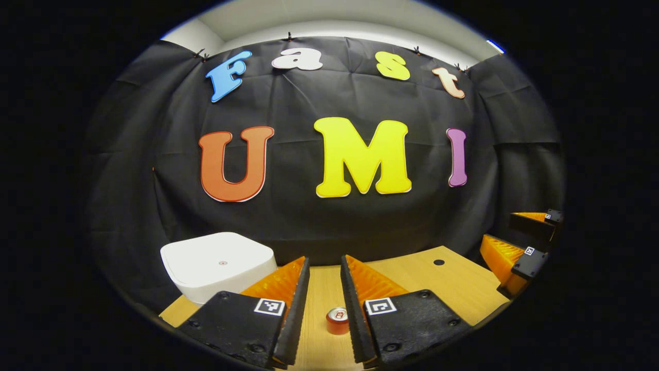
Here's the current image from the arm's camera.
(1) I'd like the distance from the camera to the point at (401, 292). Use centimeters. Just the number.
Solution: 7.9
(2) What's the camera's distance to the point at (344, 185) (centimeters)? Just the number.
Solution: 46.5
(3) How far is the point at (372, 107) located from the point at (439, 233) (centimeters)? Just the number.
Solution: 58.4
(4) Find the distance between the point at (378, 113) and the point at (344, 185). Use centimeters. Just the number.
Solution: 29.0
